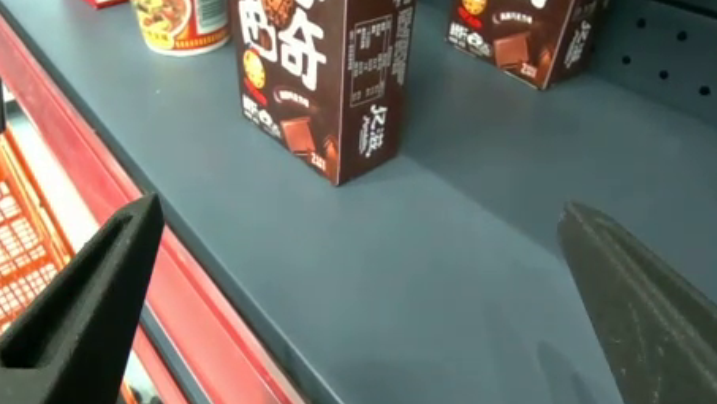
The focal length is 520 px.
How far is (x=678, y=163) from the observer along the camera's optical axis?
0.316 meters

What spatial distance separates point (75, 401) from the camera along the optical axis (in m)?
0.077

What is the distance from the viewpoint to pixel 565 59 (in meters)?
0.363

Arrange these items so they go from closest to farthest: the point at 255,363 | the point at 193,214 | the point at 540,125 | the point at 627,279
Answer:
the point at 627,279 → the point at 255,363 → the point at 193,214 → the point at 540,125

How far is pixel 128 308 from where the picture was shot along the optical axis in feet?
0.331

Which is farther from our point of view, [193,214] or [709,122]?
[709,122]

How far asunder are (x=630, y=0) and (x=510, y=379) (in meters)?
0.272

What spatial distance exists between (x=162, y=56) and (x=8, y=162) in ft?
0.736

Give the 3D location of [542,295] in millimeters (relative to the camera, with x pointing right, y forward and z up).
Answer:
(83, 241, -42)

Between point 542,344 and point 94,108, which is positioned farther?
point 94,108

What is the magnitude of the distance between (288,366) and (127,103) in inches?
8.63

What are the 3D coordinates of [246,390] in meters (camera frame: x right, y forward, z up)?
(-0.049, 0.219, -0.081)

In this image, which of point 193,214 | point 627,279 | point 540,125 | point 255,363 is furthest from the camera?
point 540,125

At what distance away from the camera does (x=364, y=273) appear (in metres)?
0.246

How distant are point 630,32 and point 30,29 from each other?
0.446 meters

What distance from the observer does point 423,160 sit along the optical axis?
1.015ft

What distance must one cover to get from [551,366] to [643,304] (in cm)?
13.1

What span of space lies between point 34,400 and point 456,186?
0.249m

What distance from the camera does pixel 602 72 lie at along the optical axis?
38.5cm

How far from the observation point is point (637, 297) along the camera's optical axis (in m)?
0.098

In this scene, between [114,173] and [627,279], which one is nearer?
[627,279]

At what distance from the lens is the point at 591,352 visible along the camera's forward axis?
22.1 centimetres

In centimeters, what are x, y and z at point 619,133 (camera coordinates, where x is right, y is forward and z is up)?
(16.1, 33.7, 4.2)
